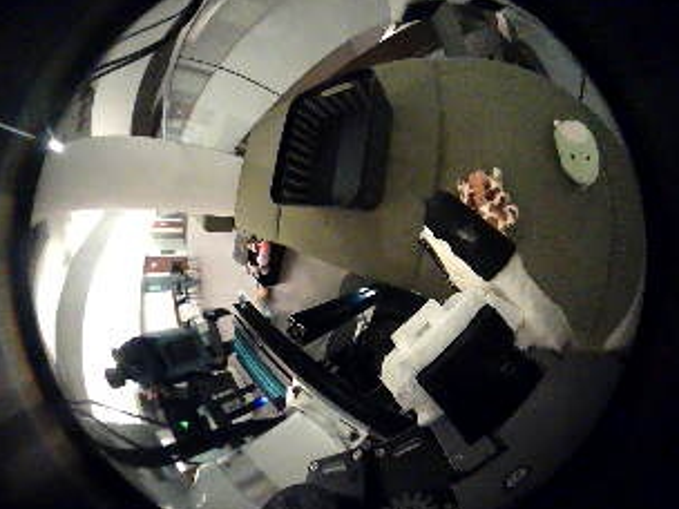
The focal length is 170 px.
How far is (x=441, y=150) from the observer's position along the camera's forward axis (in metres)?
0.321

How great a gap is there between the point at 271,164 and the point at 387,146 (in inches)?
23.71

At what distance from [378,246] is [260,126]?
1065 mm

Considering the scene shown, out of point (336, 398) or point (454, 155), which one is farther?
point (454, 155)

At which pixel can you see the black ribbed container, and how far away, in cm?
(333, 139), 49.4 cm

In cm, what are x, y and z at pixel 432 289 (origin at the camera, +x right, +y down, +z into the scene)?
(21.9, 8.2, 36.6)

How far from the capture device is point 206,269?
3.878m

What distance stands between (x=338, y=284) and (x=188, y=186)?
1318 mm

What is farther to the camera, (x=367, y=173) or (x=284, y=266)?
(x=284, y=266)

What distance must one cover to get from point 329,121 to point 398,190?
1.243 feet

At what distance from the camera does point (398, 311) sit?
521 millimetres

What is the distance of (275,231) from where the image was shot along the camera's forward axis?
719 millimetres

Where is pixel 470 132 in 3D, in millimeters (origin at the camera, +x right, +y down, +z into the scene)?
(308, -285, 271)

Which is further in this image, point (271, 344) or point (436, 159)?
point (436, 159)

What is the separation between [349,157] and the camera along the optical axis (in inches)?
18.32

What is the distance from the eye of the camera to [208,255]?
3.644 meters

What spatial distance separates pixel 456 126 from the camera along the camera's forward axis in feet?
0.941

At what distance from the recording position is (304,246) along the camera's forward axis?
0.613 m
